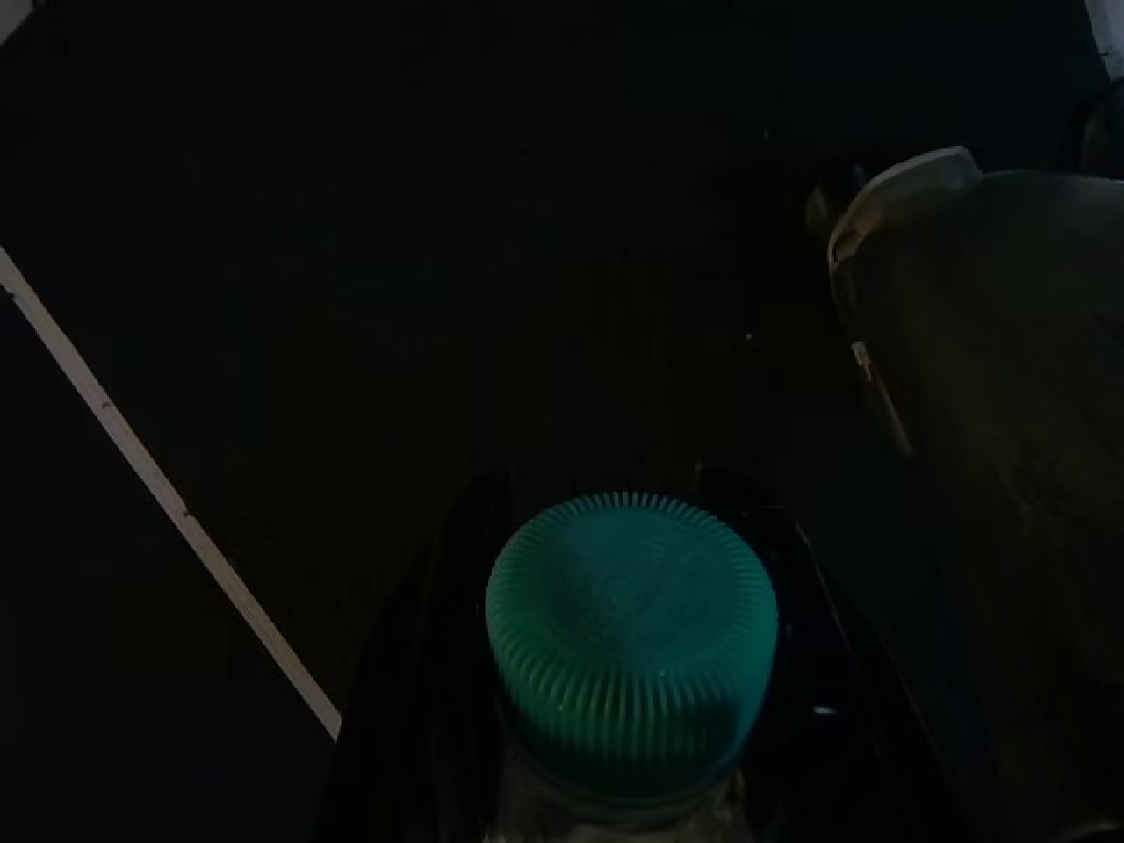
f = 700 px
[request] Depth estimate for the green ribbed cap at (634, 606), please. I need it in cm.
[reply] Roughly 6.7 cm.
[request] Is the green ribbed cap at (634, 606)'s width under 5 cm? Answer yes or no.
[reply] Yes.
